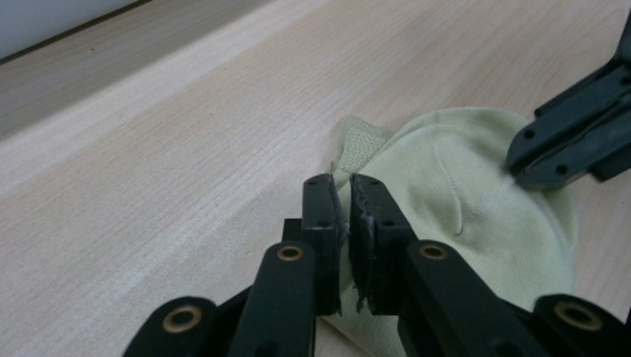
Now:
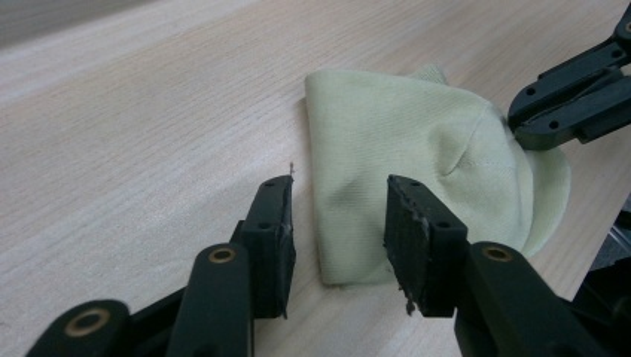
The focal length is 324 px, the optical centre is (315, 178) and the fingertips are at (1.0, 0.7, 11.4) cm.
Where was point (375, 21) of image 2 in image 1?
[341, 69]
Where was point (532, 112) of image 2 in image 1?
[533, 156]
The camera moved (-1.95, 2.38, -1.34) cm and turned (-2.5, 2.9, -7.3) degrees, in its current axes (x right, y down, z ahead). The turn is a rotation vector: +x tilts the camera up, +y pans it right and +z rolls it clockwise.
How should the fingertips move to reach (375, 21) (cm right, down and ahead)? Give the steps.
Same point in image 1: (341, 69)
Lens distortion: small
Without the rotation = (341, 69) rotated by (2.5, -2.9, 7.3) degrees = (340, 57)
Shift in y = 57 - 21 = 36 px
Pixels from centre = 57 - 178 = -121 px
Depth = (focal length · move down - pixels from centre · move ahead) / shift = (324 · 2.38 - (-121) · (-1.34)) / 36 = (771.12 - 162.14) / 36 = 608.98 / 36 = 16.9 cm
Right of the camera = (x - centre x) · depth / focal length = (375 - 315) · 16.9 / 324 = 3.1 cm
Down from the camera = (y - centre y) · depth / focal length = (21 - 178) · 16.9 / 324 = -8.2 cm
Offset = (right, down, depth) - fingertips = (3.1, -8.2, 16.9) - (1.0, 0.7, 11.4) = (2.1, -8.9, 5.5) cm
Is that point where the fingertips would close? no
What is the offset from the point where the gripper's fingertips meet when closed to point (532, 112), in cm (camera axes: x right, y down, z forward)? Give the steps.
Same point in image 1: (533, 156)
Lens distortion: small
Without the rotation = (533, 156) rotated by (2.5, -2.9, 7.3) degrees = (512, 169)
Shift in y = 169 - 112 = 57 px
Pixels from centre = 169 - 178 = -9 px
Depth = (focal length · move down - pixels from centre · move ahead) / shift = (324 · 2.38 - (-9) · (-1.34)) / 57 = (771.12 - 12.06) / 57 = 759.06 / 57 = 13.3 cm
Right of the camera = (x - centre x) · depth / focal length = (532 - 315) · 13.3 / 324 = 8.9 cm
Down from the camera = (y - centre y) · depth / focal length = (112 - 178) · 13.3 / 324 = -2.7 cm
Offset = (right, down, depth) - fingertips = (8.9, -2.7, 13.3) - (1.0, 0.7, 11.4) = (7.9, -3.4, 1.9) cm
Is that point where the fingertips would close? no
